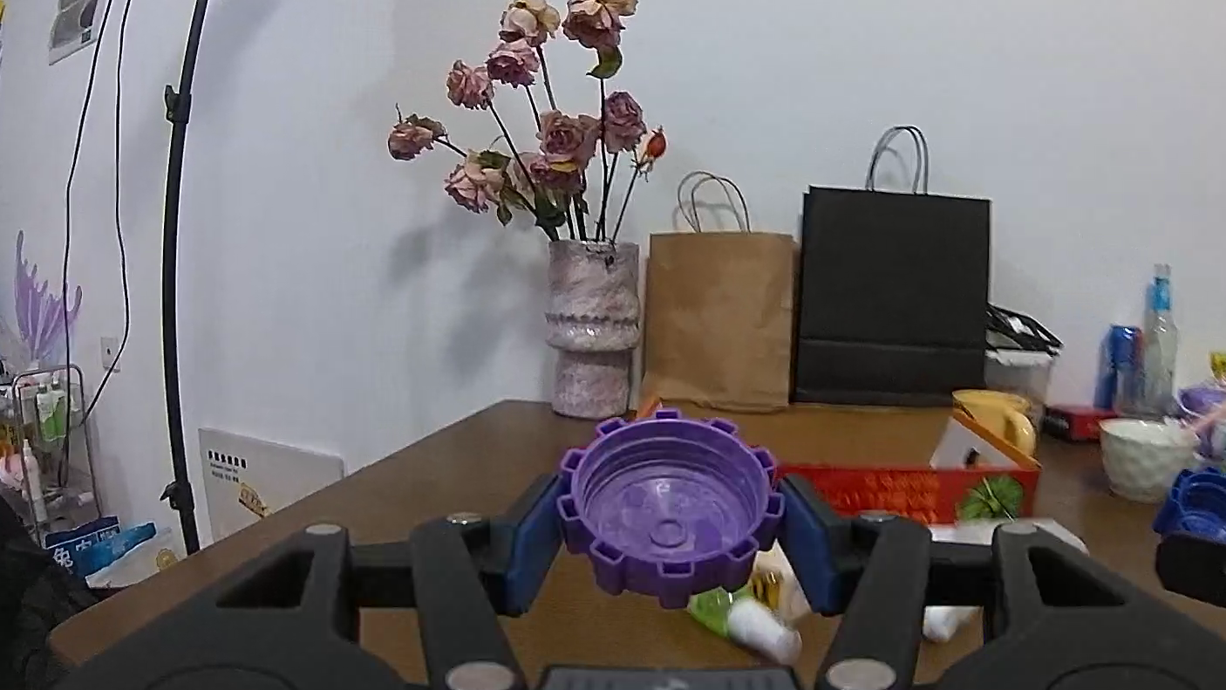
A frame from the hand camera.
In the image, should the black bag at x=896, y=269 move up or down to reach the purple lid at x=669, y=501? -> Down.
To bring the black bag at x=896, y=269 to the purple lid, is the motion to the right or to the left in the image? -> Left.
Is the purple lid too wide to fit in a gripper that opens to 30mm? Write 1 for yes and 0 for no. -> 1
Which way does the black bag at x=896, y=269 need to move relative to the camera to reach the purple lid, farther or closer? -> Closer.
